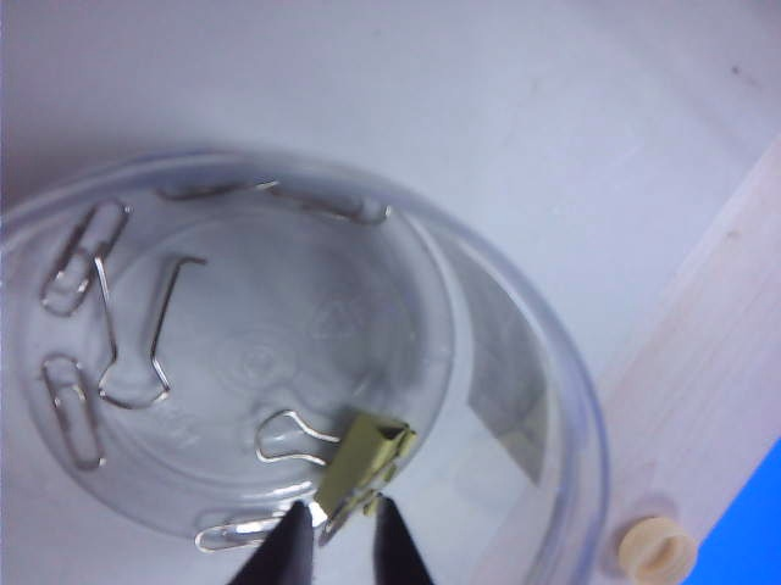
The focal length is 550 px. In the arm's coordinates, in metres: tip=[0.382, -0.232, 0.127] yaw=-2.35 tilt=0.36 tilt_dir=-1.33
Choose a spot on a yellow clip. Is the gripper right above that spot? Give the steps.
Yellow clip: at (364, 468)
Going straight down, the gripper lands at: (330, 409)
Gap right in the image ≈ 0.008 m
Gap up in the image ≈ -0.011 m
Image right, in the arm's axes = (cos(yaw), sin(yaw)) = (cos(-2.35), sin(-2.35)) = (-0.703, -0.711)
Image up, in the arm's axes = (-sin(yaw), cos(yaw)) = (0.711, -0.703)
Move = gap right · image right + gap up · image up = 0.008 · (-0.703, -0.711) + (-0.011) · (0.711, -0.703) = (-0.013, 0.002) m
Goal = tip + move = (0.382, -0.232) + (-0.013, 0.002) = (0.369, -0.230) m
Distance to move = √((-0.013)² + 0.002²) = 0.013 m
Lined up (within 0.02 m)? 0.013 < 0.02, so yes
